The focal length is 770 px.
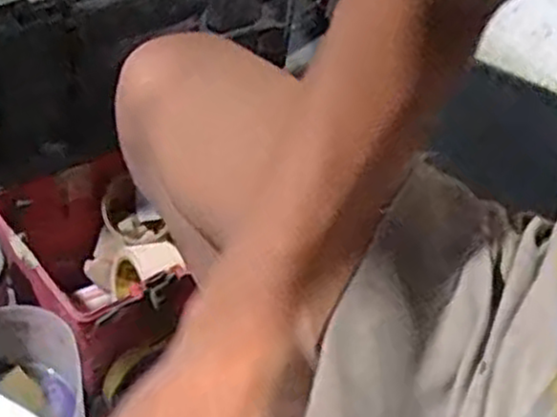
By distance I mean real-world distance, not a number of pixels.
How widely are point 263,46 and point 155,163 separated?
476mm

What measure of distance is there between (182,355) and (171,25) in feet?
1.722

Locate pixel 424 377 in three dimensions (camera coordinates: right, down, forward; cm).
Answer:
(7.7, 9.1, 44.7)

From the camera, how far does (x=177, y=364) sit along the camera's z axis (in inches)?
15.19

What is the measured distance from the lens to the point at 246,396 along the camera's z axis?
372 millimetres

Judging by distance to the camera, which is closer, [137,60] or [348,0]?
[348,0]

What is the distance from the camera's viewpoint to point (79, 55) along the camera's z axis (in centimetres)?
77.2

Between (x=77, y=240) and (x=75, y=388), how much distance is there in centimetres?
20.5

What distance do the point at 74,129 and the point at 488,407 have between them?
1.785 feet

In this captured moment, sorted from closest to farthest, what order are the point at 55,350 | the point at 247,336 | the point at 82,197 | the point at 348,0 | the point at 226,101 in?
the point at 247,336, the point at 348,0, the point at 226,101, the point at 55,350, the point at 82,197

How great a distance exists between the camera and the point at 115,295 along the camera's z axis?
858mm

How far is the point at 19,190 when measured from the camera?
0.760 metres

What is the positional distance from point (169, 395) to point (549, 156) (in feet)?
1.587

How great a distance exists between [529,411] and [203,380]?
0.150 m

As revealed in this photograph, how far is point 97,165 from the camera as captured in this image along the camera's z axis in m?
0.809

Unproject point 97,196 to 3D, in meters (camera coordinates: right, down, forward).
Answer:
(-0.197, -0.013, 0.822)

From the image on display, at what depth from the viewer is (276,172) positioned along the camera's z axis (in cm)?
42.2

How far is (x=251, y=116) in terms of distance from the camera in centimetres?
45.4

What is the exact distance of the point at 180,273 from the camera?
0.716 m

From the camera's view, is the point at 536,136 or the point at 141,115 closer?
the point at 141,115

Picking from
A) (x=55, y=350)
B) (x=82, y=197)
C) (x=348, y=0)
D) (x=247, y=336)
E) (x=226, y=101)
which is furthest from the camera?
(x=82, y=197)

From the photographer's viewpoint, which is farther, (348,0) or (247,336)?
(348,0)

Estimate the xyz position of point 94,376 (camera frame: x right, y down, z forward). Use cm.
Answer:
(-17.8, 16.1, 73.9)
